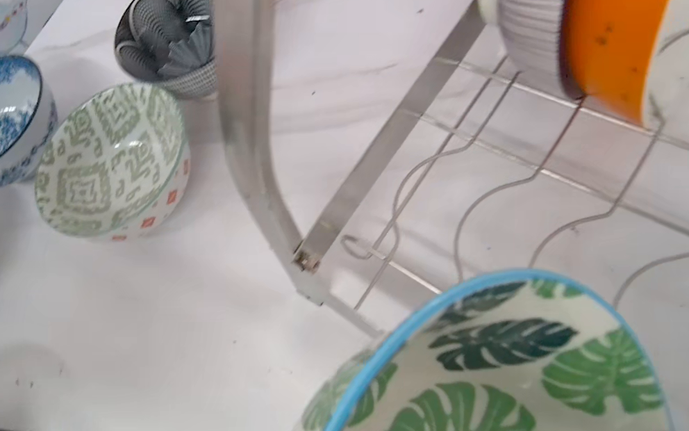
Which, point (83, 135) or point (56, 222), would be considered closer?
point (56, 222)

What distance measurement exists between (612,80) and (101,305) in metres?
0.329

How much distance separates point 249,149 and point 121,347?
0.204 metres

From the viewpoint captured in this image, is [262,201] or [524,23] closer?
[262,201]

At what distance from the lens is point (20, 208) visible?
14.82 inches

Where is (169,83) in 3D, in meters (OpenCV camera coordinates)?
(-0.126, -0.087, 0.327)

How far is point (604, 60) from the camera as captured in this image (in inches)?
9.23

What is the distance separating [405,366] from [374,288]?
155 millimetres

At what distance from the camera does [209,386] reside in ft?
0.911

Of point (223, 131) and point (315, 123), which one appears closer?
point (223, 131)

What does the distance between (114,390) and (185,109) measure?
223mm

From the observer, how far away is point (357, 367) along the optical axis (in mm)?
85

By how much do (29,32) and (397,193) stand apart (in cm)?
50.5

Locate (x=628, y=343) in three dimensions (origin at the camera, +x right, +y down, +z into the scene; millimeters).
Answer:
(65, 29, 118)

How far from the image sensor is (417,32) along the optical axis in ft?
1.259

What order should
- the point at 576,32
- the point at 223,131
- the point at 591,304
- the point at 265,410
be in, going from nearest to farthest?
the point at 591,304, the point at 223,131, the point at 576,32, the point at 265,410

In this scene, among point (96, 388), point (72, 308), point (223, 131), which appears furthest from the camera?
point (72, 308)

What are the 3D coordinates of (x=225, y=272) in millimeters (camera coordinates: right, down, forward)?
(-84, 37, 314)

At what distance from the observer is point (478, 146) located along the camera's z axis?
12.76 inches

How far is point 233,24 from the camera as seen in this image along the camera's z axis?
0.504ft

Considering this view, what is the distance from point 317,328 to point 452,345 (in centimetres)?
16.5

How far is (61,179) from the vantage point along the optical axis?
32.6cm

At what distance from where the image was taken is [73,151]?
0.337 m
